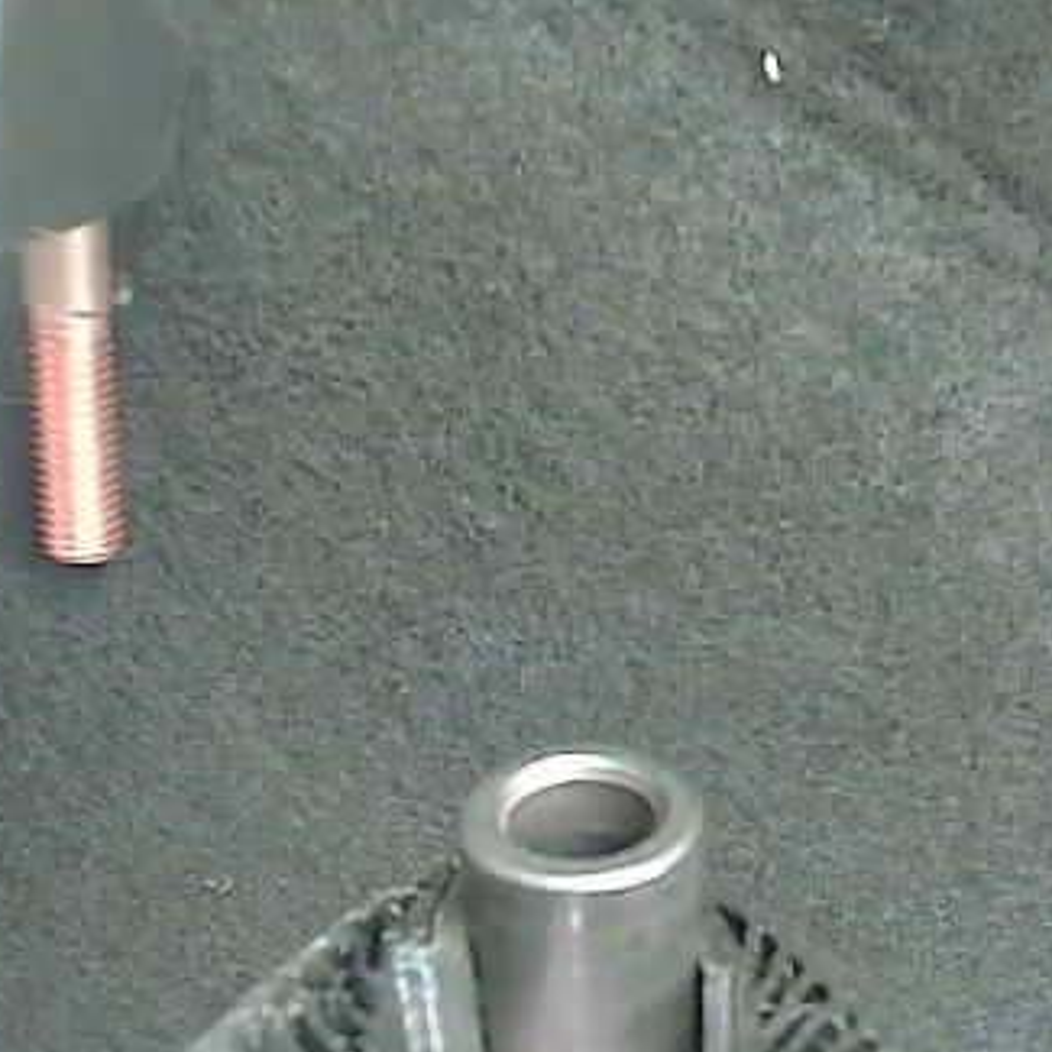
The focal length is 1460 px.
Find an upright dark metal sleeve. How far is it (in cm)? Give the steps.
Location: (584, 985)
Edge pixels: (482, 990), (702, 979)
Size in the image = sqrt((702 - 482)^2 + (990 - 979)^2) = 220 px
Actual size: about 1.8 cm
Depth = focal length * actual size / size in the image = 1460 * 1.8 / 220 = 11.9 cm
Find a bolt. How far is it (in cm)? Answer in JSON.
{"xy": [69, 396], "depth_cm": 17.8}
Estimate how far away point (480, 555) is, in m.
0.190
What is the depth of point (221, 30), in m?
0.173
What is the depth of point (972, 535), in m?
0.193
